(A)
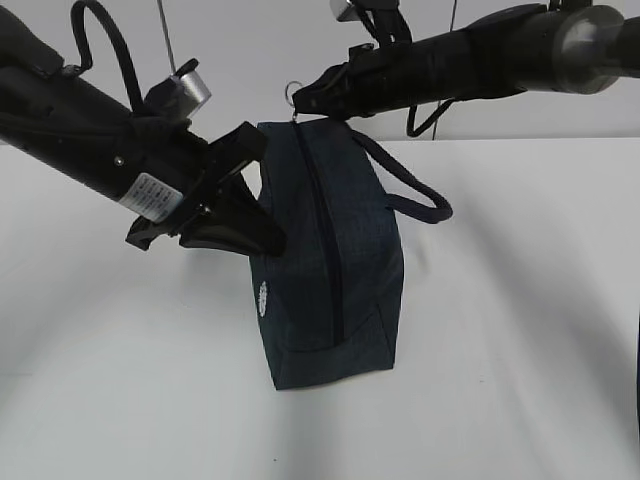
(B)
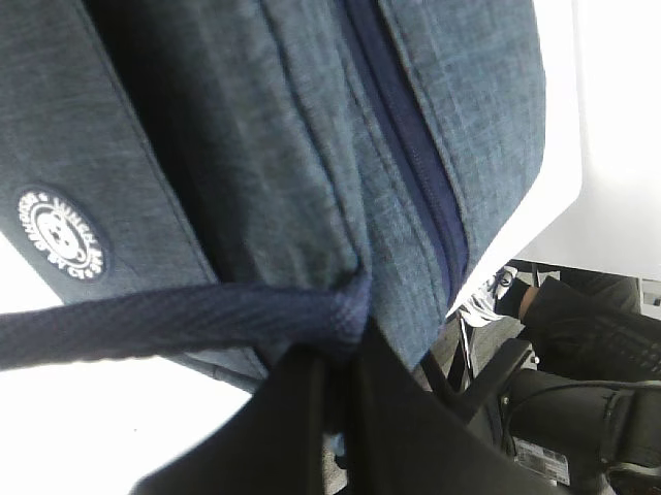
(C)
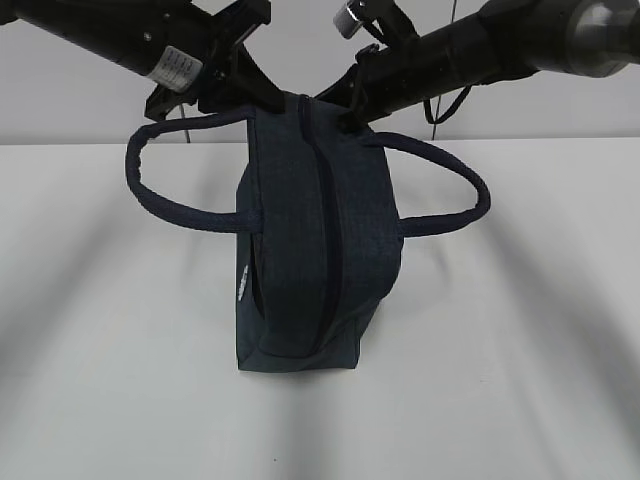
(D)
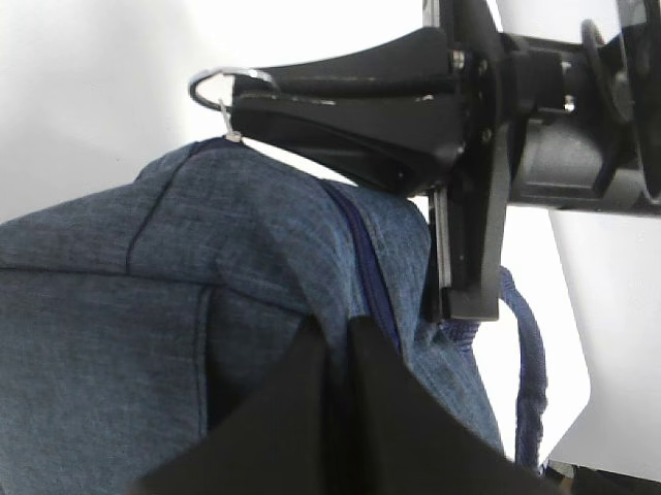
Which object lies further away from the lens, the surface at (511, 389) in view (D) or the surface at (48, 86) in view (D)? surface at (511, 389) in view (D)
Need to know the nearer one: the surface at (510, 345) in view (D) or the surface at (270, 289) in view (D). surface at (270, 289) in view (D)
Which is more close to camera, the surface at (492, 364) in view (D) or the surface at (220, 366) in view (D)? surface at (220, 366) in view (D)
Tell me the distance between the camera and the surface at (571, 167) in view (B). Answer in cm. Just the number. 65.4
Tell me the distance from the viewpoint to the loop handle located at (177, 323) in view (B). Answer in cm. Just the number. 9.5
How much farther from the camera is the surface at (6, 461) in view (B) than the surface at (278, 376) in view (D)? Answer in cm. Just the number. 13.3
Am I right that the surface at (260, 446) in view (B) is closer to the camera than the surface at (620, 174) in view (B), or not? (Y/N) Y
